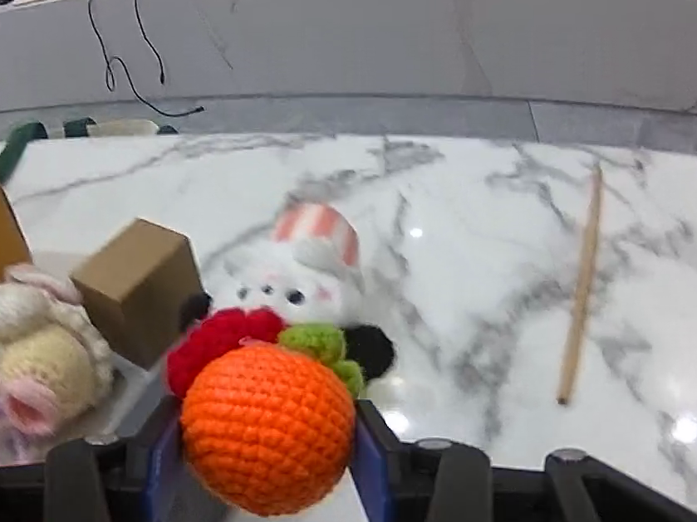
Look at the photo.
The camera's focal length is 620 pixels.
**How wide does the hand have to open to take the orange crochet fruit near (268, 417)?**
~3.5 centimeters

